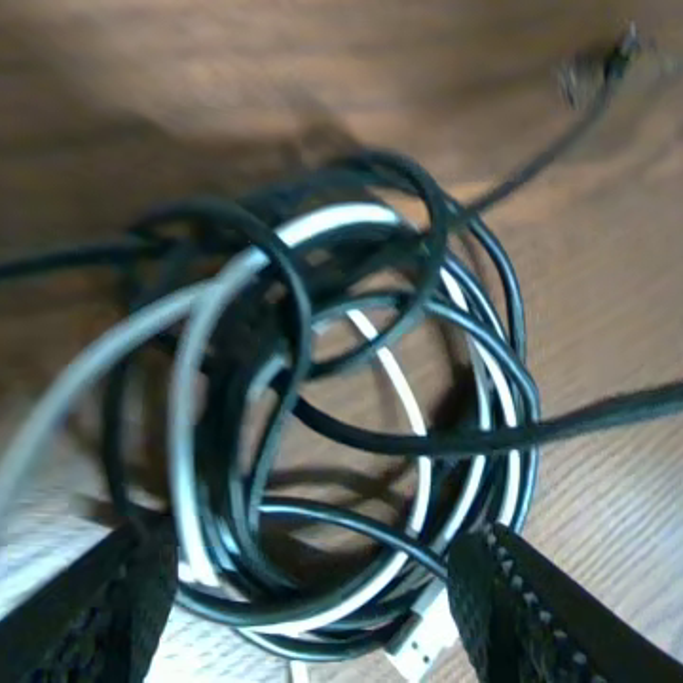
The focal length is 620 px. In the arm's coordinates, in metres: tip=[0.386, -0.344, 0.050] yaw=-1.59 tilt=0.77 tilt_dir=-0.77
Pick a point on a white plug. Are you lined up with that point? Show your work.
White plug: at (427, 636)
Where the gripper would land if it went straight down: (205, 514)
Offset right in the picture ~ 0.066 m
Offset up in the picture ~ -0.039 m
Picture right, in the arm's axes = (cos(yaw), sin(yaw)) = (cos(-1.59), sin(-1.59)) = (-0.019, -1.000)
Picture up, in the arm's axes = (-sin(yaw), cos(yaw)) = (1.000, -0.019)
Move = offset right * picture right + offset up * picture up = 0.066 * (-0.019, -1.000) + (-0.039) * (1.000, -0.019) = (-0.040, -0.065) m
Goal = tip + move = (0.386, -0.344) + (-0.040, -0.065) = (0.346, -0.409) m
Length of the move = sqrt((-0.040)**2 + (-0.065)**2) = 0.076 m
Lined up (within 0.02 m)? 0.076 >= 0.02, so no
